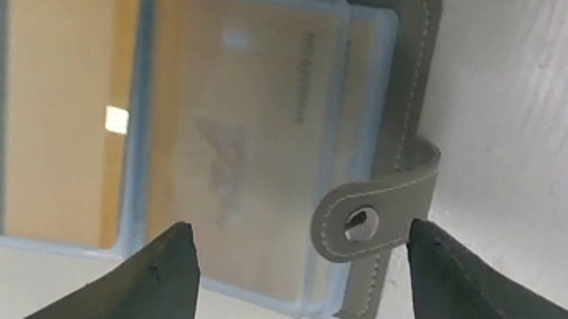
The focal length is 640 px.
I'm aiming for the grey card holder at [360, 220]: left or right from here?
right

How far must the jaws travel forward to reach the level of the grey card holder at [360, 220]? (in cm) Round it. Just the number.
1

